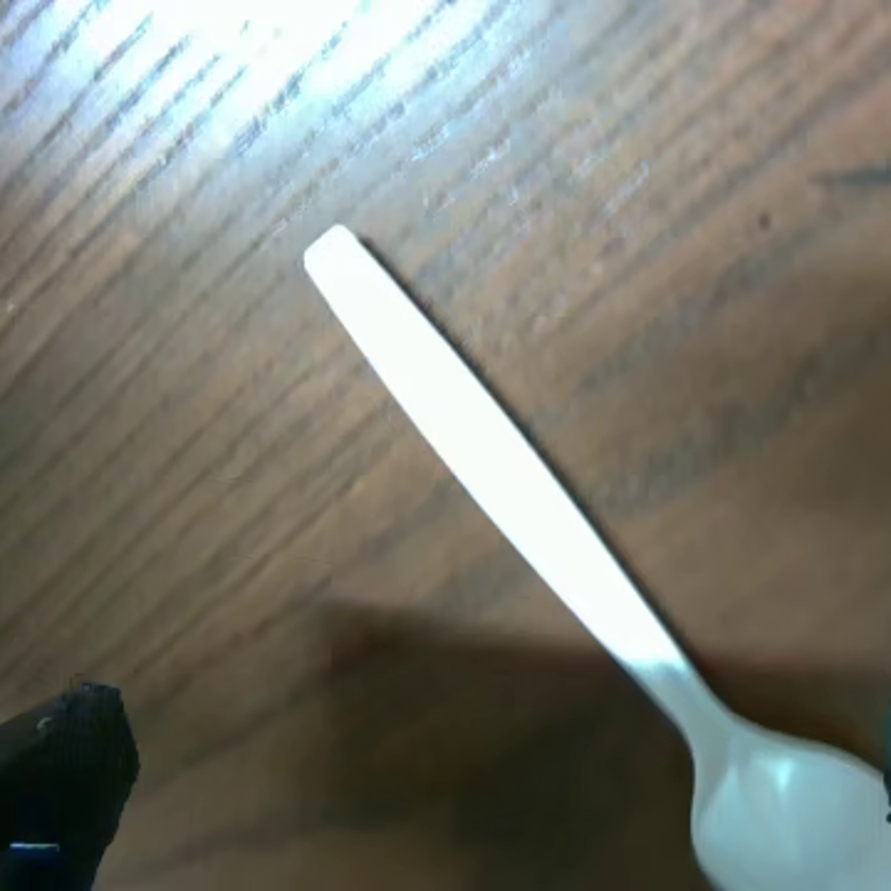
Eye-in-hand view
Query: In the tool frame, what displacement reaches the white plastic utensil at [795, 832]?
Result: You'd move 5.5 centimeters to the right, 5.3 centimeters down and 2.8 centimeters forward.
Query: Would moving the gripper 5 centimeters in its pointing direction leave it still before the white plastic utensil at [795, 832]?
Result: No.
